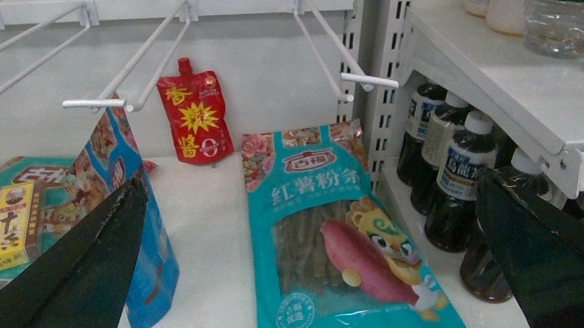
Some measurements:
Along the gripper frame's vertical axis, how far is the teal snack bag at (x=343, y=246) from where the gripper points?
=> It's 29 cm down in the gripper's frame.
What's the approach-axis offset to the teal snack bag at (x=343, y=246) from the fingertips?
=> 23 cm in the pointing direction.
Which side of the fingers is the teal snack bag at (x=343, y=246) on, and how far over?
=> Estimate: 7 cm right.
